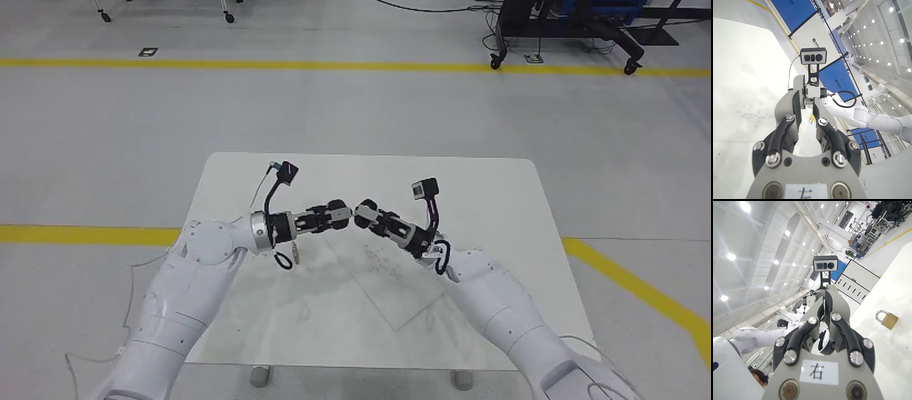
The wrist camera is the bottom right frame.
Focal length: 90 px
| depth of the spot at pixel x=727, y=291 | 3.1 m |
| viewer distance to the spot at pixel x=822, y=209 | 4.1 m |
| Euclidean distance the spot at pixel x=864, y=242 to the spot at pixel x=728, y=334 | 8.1 m |
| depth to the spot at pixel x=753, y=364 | 4.2 m |
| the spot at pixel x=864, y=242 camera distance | 4.8 m |
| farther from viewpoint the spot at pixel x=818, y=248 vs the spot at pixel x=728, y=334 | The spot at pixel x=818, y=248 |
